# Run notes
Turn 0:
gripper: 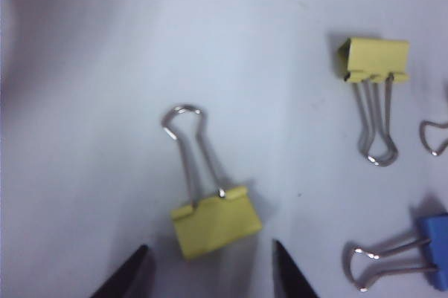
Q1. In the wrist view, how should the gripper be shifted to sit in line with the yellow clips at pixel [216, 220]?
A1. right by 0.001 metres and up by 0.003 metres

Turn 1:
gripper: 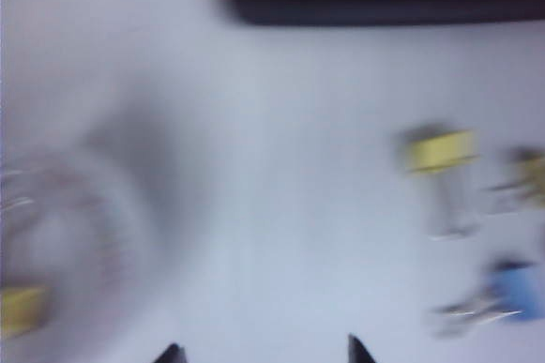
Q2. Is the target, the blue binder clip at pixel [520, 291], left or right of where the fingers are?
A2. right

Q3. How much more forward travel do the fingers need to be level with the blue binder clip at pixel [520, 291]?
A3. 0.087 metres

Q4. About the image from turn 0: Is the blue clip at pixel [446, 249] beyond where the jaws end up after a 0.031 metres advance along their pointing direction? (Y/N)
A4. N

